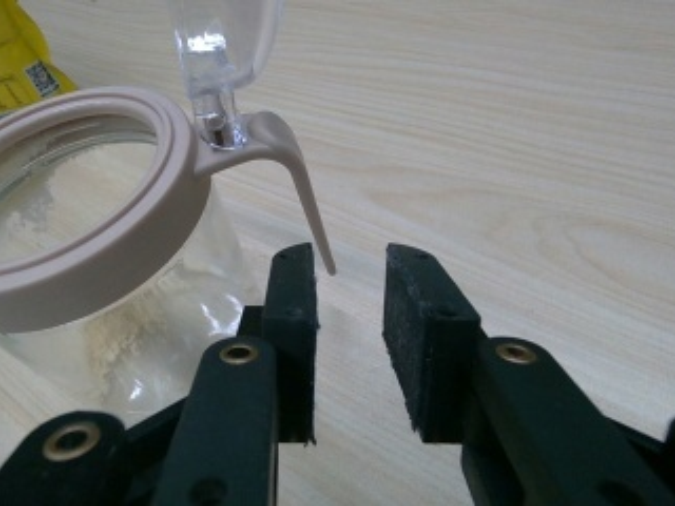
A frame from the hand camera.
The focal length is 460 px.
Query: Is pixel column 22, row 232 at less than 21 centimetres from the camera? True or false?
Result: true
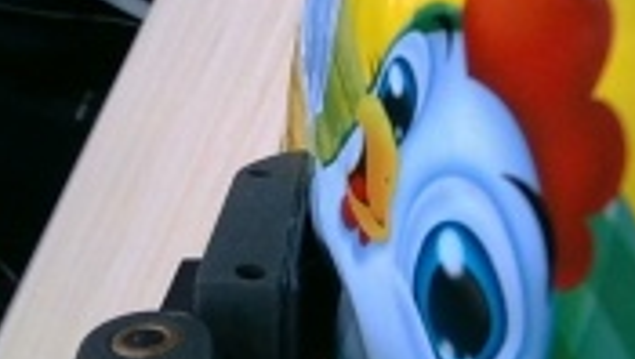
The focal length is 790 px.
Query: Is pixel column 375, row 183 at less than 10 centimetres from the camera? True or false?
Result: true
